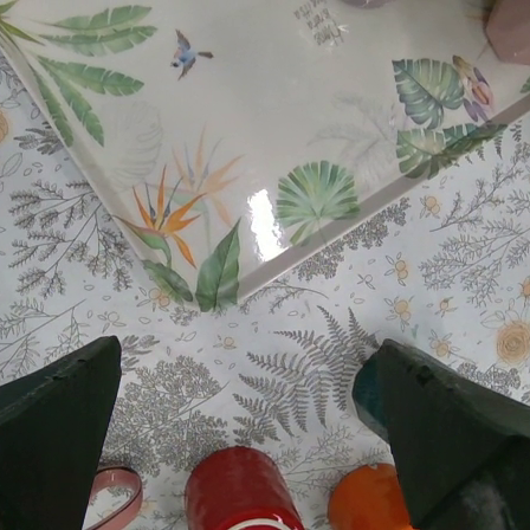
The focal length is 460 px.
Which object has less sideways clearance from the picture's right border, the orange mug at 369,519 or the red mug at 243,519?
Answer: the orange mug
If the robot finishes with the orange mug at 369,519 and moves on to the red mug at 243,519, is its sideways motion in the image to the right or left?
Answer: left
